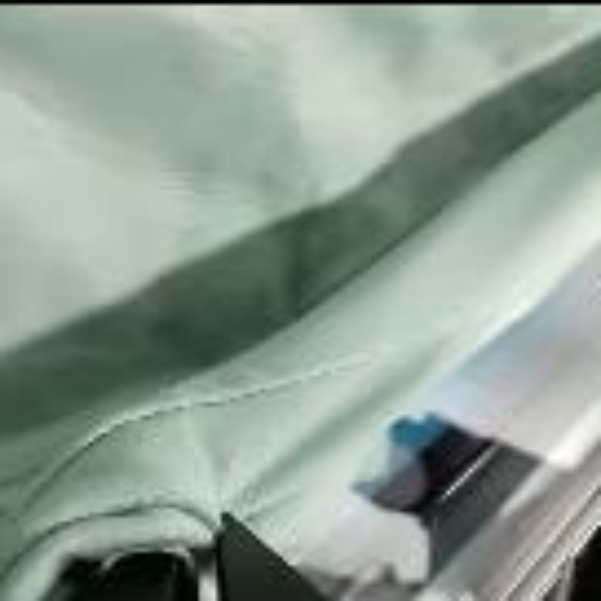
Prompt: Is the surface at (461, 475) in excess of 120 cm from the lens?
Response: No.

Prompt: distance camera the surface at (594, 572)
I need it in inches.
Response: Roughly 29.5 in.

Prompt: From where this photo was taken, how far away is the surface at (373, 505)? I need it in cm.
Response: Roughly 49.1 cm.

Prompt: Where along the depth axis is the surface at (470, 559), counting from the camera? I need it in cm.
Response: Roughly 60.6 cm.

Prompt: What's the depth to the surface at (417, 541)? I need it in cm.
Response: Roughly 54.3 cm.

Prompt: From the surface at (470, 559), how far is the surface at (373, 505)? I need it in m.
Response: Roughly 0.141 m.

